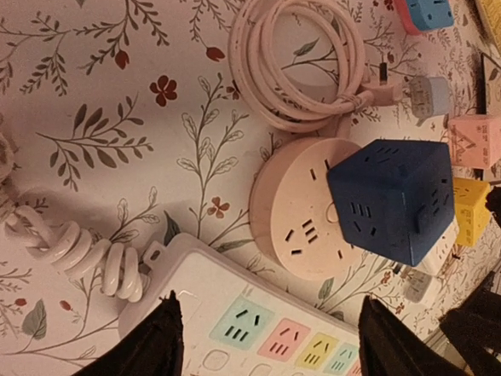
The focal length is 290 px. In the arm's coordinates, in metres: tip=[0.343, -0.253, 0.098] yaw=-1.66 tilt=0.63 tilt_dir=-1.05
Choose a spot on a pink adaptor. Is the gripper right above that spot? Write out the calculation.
Pink adaptor: at (294, 220)
Spot straight below the gripper: (210, 254)
Gap right in the image ≈ 0.055 m
Gap up in the image ≈ 0.011 m
Image right, in the arm's axes = (cos(yaw), sin(yaw)) = (cos(-1.66), sin(-1.66)) = (-0.089, -0.996)
Image up, in the arm's axes = (-sin(yaw), cos(yaw)) = (0.996, -0.089)
Move = gap right × image right + gap up × image up = 0.055 × (-0.089, -0.996) + 0.011 × (0.996, -0.089) = (0.006, -0.056) m
Goal = tip + move = (0.343, -0.253) + (0.006, -0.056) = (0.349, -0.309) m
Length of the move = √(0.006² + (-0.056)²) = 0.056 m
Lined up (within 0.02 m)? 0.056 ≥ 0.02, so no
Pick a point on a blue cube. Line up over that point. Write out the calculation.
Blue cube: at (390, 188)
Spot straight below the gripper: (210, 254)
Gap right in the image ≈ 0.080 m
Gap up in the image ≈ 0.035 m
Image right, in the arm's axes = (cos(yaw), sin(yaw)) = (cos(-1.66), sin(-1.66)) = (-0.089, -0.996)
Image up, in the arm's axes = (-sin(yaw), cos(yaw)) = (0.996, -0.089)
Move = gap right × image right + gap up × image up = 0.080 × (-0.089, -0.996) + 0.035 × (0.996, -0.089) = (0.028, -0.083) m
Goal = tip + move = (0.343, -0.253) + (0.028, -0.083) = (0.371, -0.336) m
Length of the move = √(0.028² + (-0.083)²) = 0.088 m
Lined up before moving (within 0.02 m)? 0.088 ≥ 0.02, so no
